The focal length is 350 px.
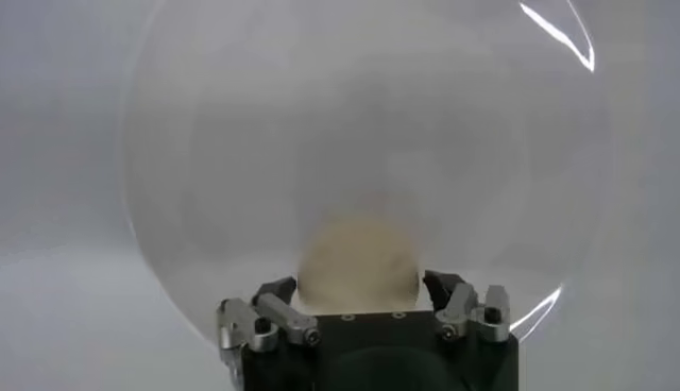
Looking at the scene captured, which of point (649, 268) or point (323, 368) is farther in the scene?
point (649, 268)

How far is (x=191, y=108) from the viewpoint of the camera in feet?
0.741

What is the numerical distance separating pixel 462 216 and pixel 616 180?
0.129 m

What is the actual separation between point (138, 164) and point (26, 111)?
0.240 feet

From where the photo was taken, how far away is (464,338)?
0.150 metres

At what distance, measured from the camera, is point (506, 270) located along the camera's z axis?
258mm

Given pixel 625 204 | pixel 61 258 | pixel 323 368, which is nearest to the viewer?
pixel 323 368

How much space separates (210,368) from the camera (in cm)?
23.4

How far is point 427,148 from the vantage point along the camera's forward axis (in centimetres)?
24.4

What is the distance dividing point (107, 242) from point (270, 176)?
11.2cm

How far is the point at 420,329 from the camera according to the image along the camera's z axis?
15.6 cm

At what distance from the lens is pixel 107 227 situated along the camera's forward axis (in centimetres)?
22.3

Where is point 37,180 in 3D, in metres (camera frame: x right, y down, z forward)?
(-0.192, -0.014, 0.218)

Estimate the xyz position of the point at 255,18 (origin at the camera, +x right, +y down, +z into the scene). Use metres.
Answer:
(-0.056, -0.119, 0.225)

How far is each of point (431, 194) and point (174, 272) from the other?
182 millimetres

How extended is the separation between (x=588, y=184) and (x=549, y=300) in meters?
0.093

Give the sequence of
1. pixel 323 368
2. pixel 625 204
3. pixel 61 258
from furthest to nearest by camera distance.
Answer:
pixel 625 204, pixel 61 258, pixel 323 368

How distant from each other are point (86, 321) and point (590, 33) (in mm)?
404

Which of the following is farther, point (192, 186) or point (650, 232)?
point (650, 232)

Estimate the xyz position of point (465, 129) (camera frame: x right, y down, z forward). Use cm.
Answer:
(8.7, -5.1, 24.6)

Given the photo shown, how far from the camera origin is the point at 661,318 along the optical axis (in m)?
0.291

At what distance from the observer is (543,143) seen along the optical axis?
9.99 inches
